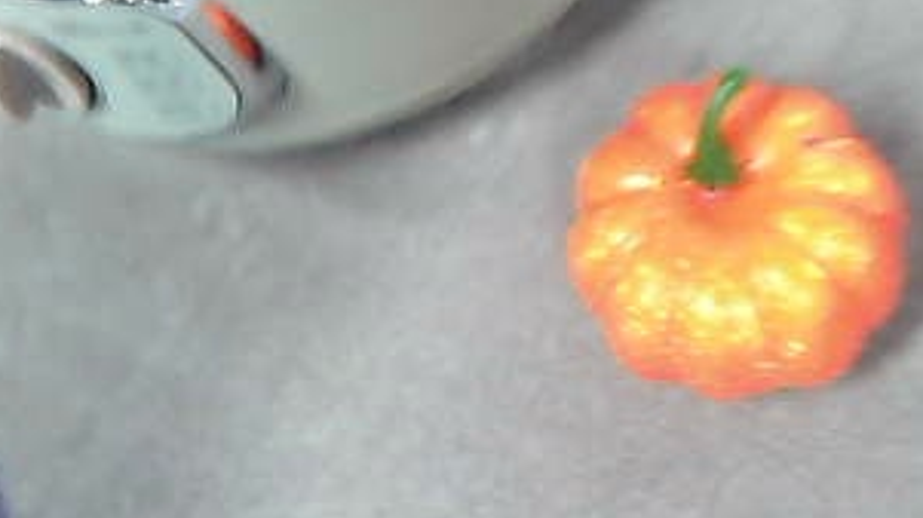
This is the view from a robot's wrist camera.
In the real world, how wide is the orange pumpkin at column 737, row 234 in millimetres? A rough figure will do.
79
